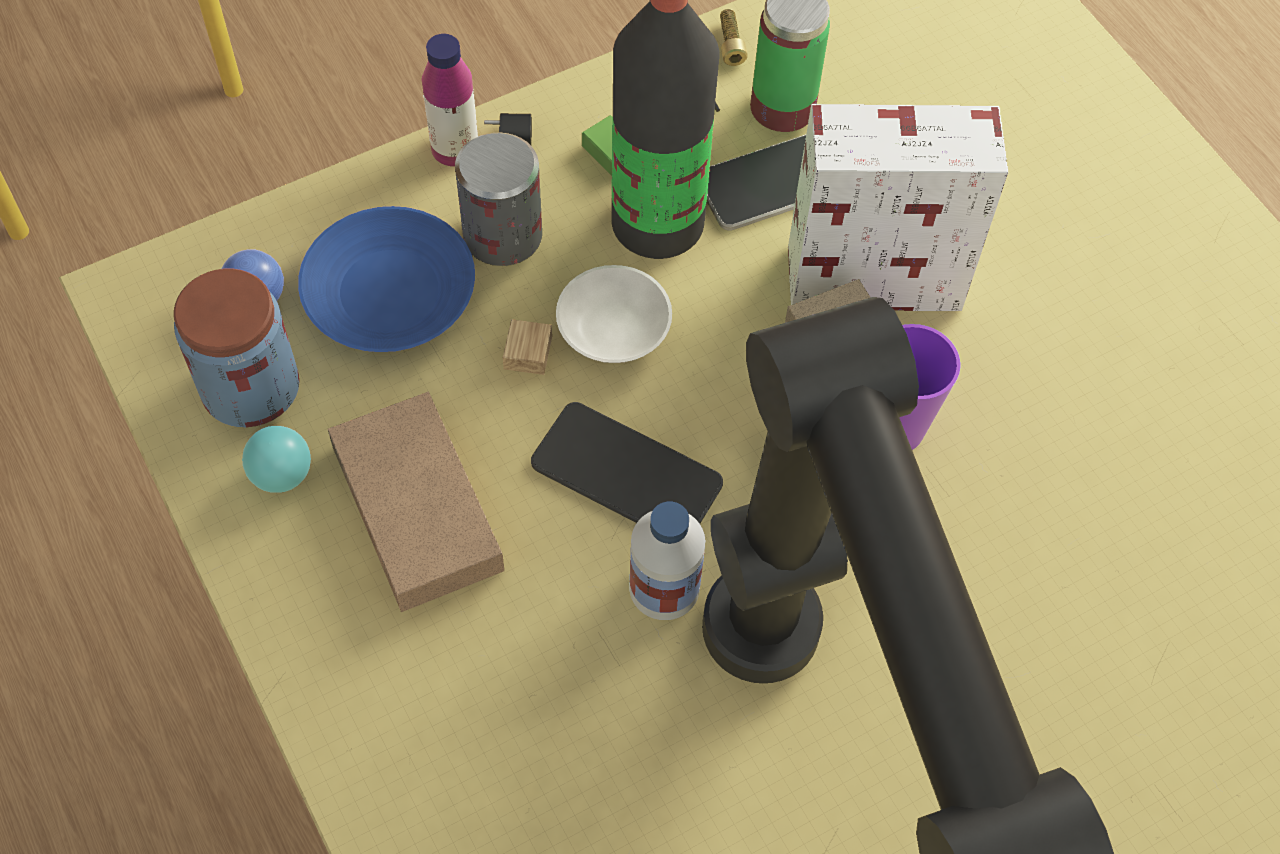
<question>is the camera less than 0.6 meters away from the can @ 499,198
Reply YES or NO.</question>
<answer>NO.</answer>
<question>From this vantage point, how far off is the bowl @ 614,314? Round it. Tell me briefly.</question>
<answer>Close to 1.5 meters.</answer>
<question>Which sits in front relative to the camera, the plug @ 514,125 or the spot at 475,503? Tell me briefly.</question>
<answer>Going with the spot at 475,503.</answer>
